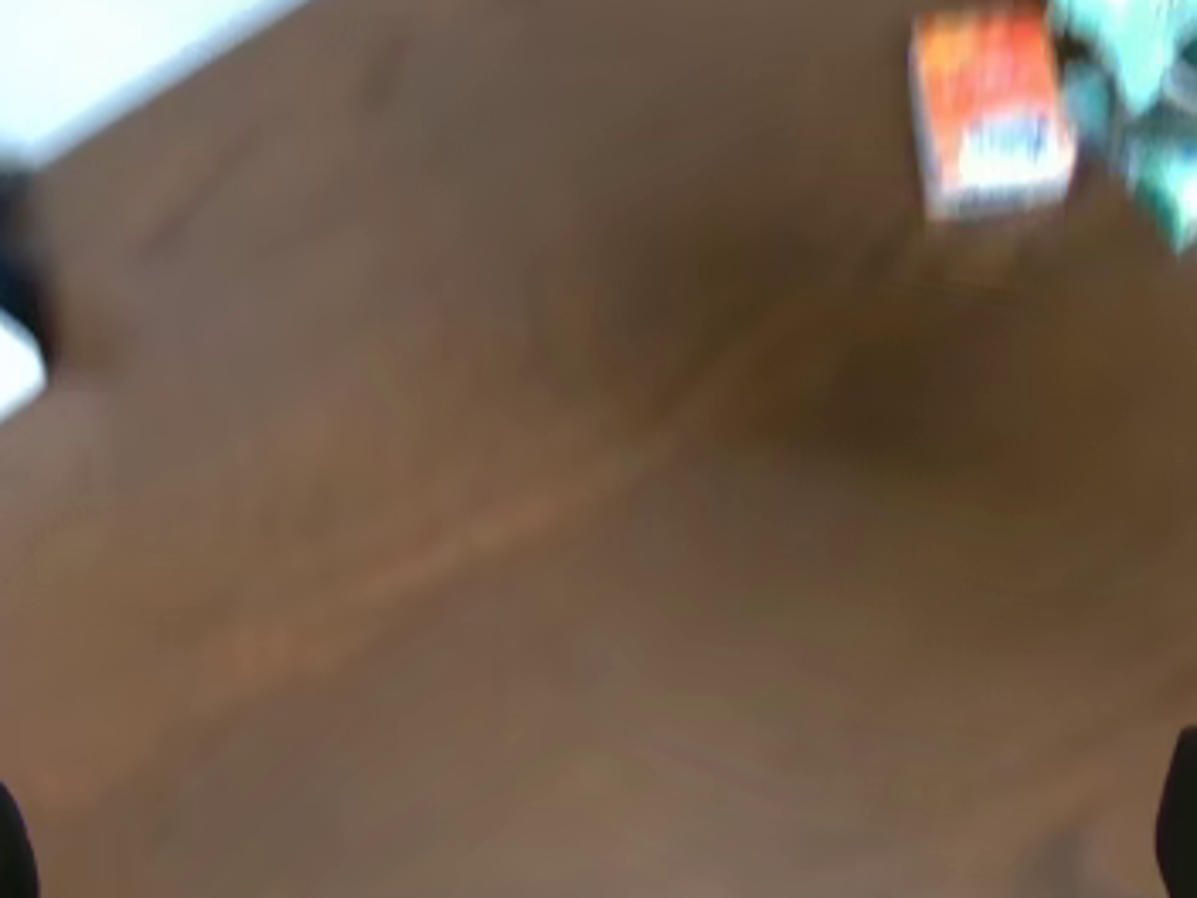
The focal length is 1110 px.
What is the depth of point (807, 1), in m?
0.502
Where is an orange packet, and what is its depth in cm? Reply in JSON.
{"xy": [998, 137], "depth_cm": 41.8}
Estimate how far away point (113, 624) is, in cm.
49.0
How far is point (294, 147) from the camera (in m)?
0.562
